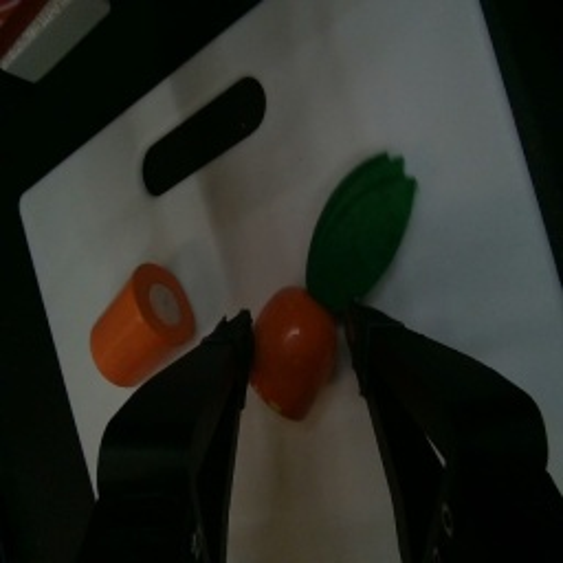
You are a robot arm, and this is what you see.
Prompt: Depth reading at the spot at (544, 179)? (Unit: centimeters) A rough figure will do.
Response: The depth is 14 cm.

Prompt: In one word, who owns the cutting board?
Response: Unknown

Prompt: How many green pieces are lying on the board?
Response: Just one

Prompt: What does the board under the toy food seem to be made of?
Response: It seems to be made of white plastic.

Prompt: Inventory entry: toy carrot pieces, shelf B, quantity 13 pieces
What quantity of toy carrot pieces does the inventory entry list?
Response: The entry lists 13 pieces.

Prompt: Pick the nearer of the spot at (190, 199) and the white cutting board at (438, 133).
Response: The white cutting board at (438, 133) sits closer.

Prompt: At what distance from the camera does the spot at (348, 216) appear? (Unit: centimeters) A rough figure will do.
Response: Approximately 16 cm.

